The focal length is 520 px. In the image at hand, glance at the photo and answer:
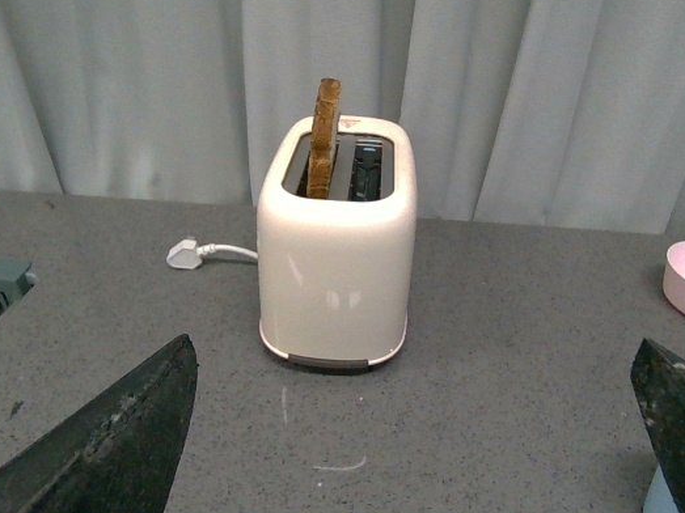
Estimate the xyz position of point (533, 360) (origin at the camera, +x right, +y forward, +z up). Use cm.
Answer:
(18.1, 48.8, -9.9)

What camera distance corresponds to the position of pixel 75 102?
67.2 centimetres

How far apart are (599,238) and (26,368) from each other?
0.668 metres

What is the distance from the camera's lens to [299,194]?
1.357 feet

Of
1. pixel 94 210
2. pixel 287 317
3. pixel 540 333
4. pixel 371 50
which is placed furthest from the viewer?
pixel 94 210

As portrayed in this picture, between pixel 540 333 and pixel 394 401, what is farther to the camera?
pixel 540 333

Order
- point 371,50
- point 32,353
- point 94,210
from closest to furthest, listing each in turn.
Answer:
point 32,353, point 371,50, point 94,210

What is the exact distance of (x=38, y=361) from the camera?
0.468m

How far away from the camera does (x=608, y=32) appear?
0.567 metres

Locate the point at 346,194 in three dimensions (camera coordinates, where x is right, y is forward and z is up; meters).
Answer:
(0.003, 0.410, 0.049)

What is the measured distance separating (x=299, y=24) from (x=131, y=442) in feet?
1.912

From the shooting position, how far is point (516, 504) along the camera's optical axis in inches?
14.45

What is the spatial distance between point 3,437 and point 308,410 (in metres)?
0.230

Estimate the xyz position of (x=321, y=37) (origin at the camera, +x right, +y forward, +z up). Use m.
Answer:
(-0.023, 0.585, 0.245)

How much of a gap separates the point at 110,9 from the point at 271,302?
41.9cm

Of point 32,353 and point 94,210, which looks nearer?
point 32,353

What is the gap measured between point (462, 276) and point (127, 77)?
47.2 cm

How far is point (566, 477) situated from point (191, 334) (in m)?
0.345

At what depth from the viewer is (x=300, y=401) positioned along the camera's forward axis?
43.7cm

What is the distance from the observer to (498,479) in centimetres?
38.3

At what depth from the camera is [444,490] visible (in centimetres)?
37.5

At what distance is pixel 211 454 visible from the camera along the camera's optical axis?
39.3cm

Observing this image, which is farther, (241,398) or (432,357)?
(432,357)
